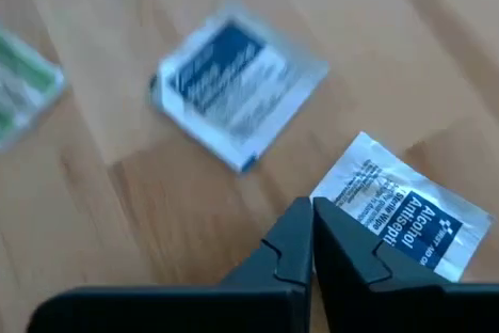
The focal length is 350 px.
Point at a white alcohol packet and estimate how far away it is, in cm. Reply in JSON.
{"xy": [427, 221], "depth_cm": 12.0}
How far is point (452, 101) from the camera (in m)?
0.13
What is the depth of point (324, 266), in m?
0.08
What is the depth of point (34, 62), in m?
0.13
